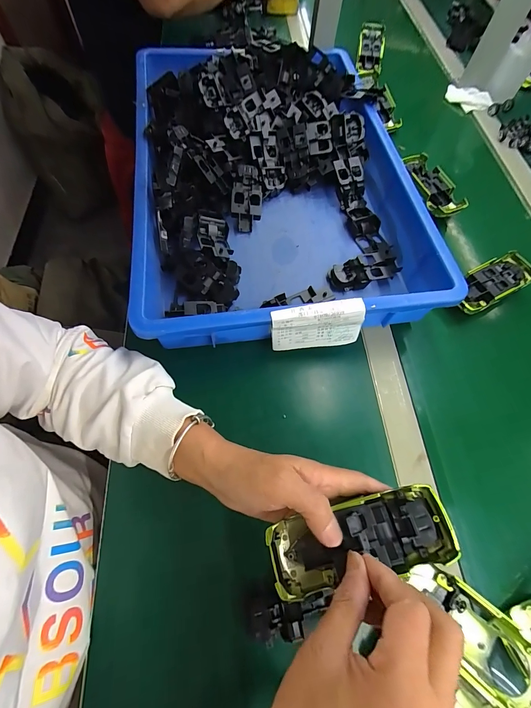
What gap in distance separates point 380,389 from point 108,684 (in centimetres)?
38.2

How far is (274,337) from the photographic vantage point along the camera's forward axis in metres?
0.349

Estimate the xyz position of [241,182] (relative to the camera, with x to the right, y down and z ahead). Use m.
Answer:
(-0.035, -0.251, 0.456)

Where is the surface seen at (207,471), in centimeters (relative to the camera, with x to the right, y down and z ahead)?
(-4.7, 9.5, 25.1)

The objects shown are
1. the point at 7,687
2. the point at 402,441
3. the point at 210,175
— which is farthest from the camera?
the point at 210,175

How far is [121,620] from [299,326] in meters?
0.336

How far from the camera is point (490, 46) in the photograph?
0.623m

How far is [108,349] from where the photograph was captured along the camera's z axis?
31.6 centimetres

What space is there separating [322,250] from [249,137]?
20.7 cm

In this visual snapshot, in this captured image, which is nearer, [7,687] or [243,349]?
[7,687]

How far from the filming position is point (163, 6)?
0.621m

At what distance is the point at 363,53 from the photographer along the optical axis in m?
0.692

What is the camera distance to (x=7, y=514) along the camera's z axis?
20.3cm

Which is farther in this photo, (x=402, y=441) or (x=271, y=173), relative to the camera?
(x=271, y=173)

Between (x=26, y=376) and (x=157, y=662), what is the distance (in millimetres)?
280

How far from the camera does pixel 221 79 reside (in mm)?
475

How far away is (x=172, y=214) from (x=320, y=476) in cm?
37.5

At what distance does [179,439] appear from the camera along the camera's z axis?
0.874 feet

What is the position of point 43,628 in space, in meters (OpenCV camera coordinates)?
(-0.170, 0.209, 0.237)

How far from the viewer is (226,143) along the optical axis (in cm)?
46.4

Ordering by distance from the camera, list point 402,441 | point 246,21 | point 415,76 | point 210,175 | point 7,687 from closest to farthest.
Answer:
point 7,687 < point 402,441 < point 210,175 < point 246,21 < point 415,76

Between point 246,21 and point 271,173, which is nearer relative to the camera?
point 271,173

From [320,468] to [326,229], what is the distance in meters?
0.360
